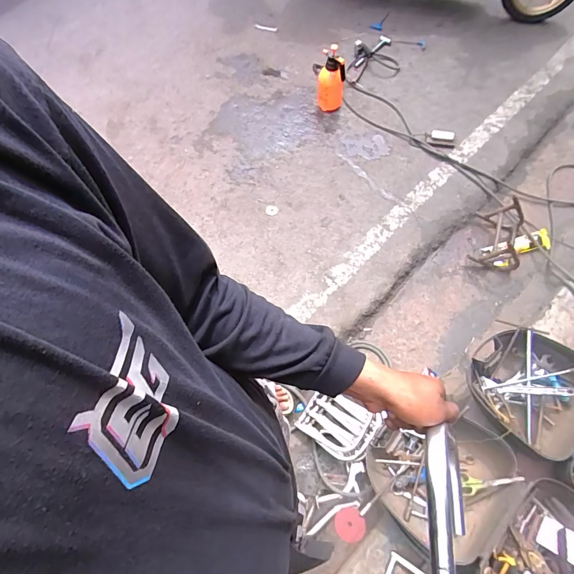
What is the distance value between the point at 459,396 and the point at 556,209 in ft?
3.72

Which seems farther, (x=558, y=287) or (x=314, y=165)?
(x=314, y=165)

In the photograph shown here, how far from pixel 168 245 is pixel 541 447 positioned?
134.1 centimetres

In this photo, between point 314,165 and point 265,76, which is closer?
point 314,165

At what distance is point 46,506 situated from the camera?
0.440ft

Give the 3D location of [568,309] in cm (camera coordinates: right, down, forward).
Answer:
(107.6, 8.6, 136.8)

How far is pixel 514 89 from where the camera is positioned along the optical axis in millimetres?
2018

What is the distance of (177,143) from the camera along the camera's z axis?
200.5 cm

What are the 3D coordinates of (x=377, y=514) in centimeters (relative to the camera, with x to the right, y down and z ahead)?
(30.2, 75.5, 118.8)

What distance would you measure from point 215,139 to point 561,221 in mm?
1836

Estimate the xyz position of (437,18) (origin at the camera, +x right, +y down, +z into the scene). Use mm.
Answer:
(929, -1652, 2204)

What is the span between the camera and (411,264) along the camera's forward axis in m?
1.66

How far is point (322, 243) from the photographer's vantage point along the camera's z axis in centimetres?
166.9

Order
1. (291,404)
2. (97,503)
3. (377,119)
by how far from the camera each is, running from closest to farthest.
(97,503)
(291,404)
(377,119)

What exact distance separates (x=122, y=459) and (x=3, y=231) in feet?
0.36

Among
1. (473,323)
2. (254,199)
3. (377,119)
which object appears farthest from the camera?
(377,119)

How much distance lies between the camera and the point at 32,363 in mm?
137

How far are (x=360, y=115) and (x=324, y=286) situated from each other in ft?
3.57

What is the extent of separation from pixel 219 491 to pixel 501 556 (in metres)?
1.19

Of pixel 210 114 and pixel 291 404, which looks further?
pixel 210 114

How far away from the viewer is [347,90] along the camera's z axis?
2145 mm

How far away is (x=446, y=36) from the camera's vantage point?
2.26m

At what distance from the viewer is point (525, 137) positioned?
186.3 cm
